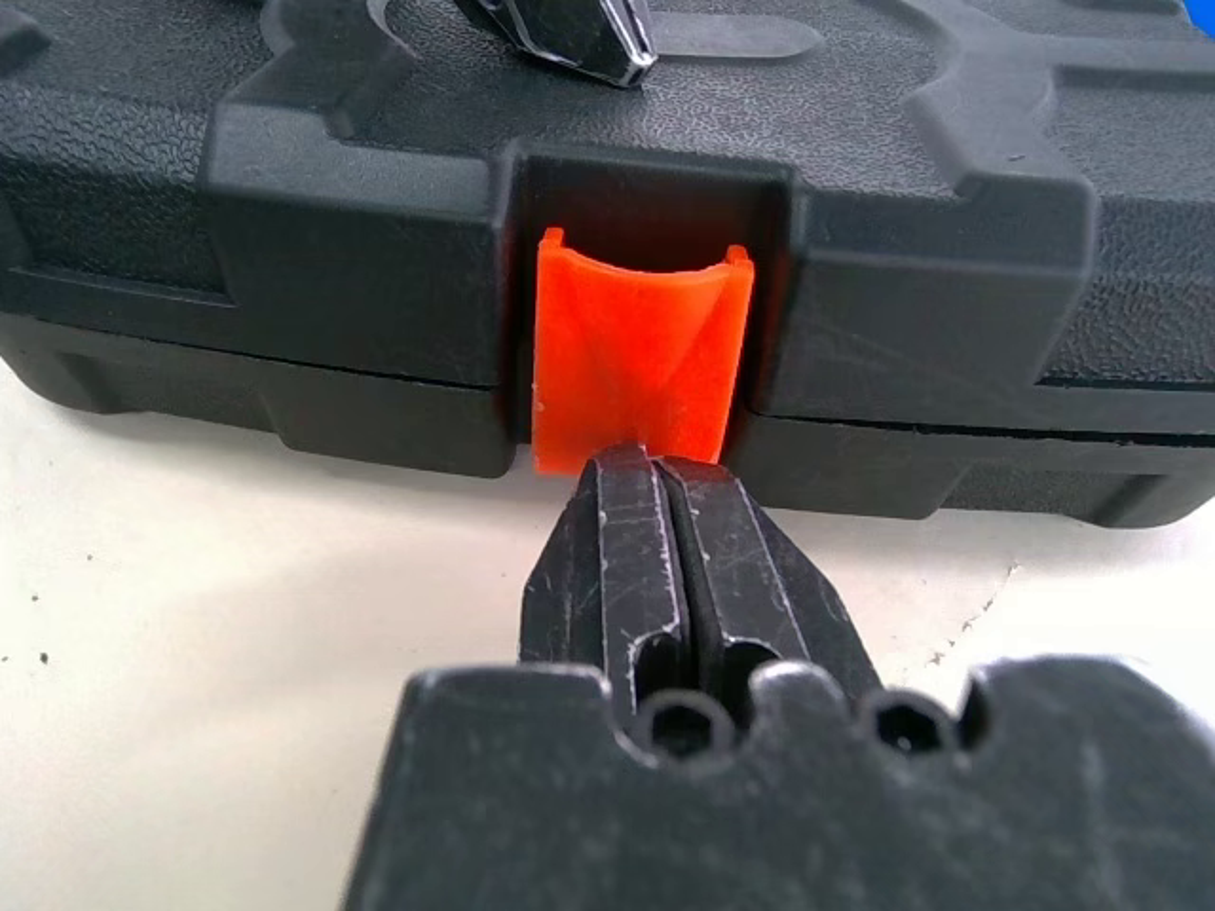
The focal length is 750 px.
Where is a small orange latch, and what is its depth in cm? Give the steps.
Pixel: (638, 350)
Opposite edges: (535, 349), (736, 364)
Size in pixels = sqrt((736 - 535)^2 + (364 - 349)^2) = 202 px
Physical size ≈ 2.6 cm
Distance = focal length * physical size / size in pixels = 750 * 2.6 / 202 = 9.7 cm
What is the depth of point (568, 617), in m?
0.066
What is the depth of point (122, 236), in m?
0.101
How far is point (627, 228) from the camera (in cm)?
9.9
